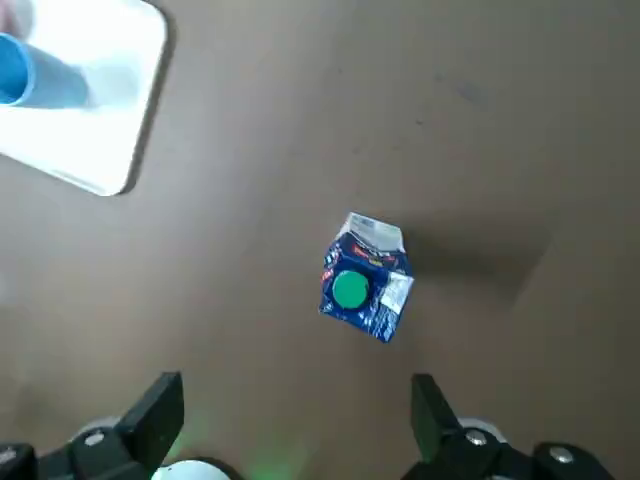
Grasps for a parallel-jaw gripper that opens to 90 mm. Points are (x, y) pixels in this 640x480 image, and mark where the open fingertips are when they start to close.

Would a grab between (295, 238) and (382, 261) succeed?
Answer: No

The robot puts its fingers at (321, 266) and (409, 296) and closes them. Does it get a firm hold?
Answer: Yes

